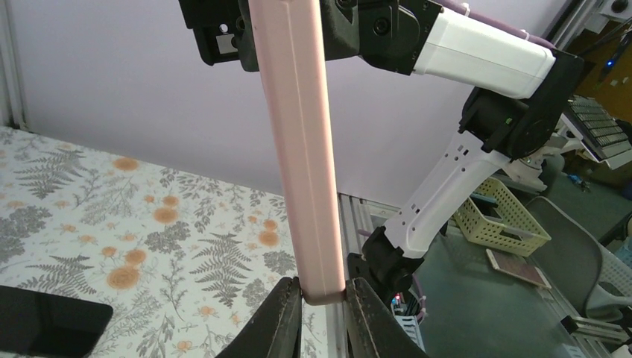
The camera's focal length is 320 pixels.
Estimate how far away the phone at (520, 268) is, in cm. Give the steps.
True span ≈ 16.4 cm
Edge pixels: (487, 255), (546, 278)
Apparent span = sqrt((546 - 487)^2 + (278 - 255)^2) = 63 px
Depth = focal length * true span / apparent span = 320 * 16.4 / 63 = 83.3 cm
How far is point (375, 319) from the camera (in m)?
0.065
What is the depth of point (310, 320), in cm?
51.6
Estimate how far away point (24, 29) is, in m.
0.604
